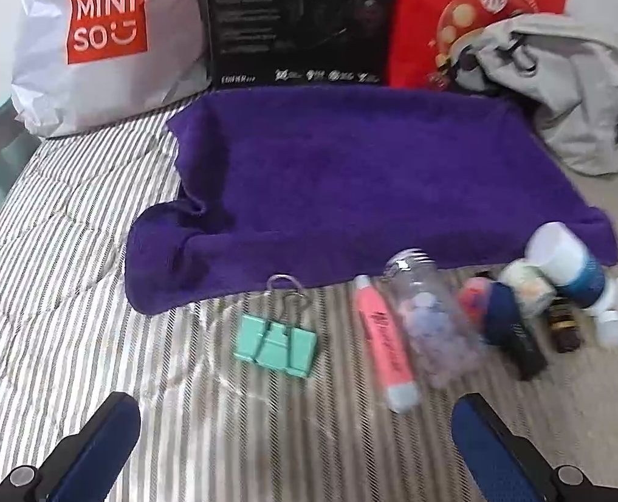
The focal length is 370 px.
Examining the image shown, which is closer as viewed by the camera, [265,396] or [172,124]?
[265,396]

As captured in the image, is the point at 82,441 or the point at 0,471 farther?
the point at 0,471

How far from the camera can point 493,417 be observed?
0.284 feet

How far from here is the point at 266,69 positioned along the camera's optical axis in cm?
41.1

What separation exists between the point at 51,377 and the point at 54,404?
19mm

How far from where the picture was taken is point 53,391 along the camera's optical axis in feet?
0.586

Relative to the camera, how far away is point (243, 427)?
0.176 metres

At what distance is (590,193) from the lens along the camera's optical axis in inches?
13.23

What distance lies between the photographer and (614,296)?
0.207m

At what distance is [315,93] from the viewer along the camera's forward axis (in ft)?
1.156

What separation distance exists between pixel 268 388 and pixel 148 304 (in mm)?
90

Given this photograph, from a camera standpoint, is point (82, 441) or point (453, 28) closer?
point (82, 441)

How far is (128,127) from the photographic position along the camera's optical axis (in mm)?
380

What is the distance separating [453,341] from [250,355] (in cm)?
11.2

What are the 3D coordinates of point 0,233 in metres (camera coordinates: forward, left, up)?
(0.269, 0.294, 0.026)

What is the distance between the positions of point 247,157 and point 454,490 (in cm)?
29.5

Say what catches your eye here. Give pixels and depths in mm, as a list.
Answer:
- purple terry towel [352,183]: 301 mm
- mint-green metal binder clip [276,344]: 196 mm

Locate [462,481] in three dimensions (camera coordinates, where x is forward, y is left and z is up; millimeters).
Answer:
(155, -82, -117)
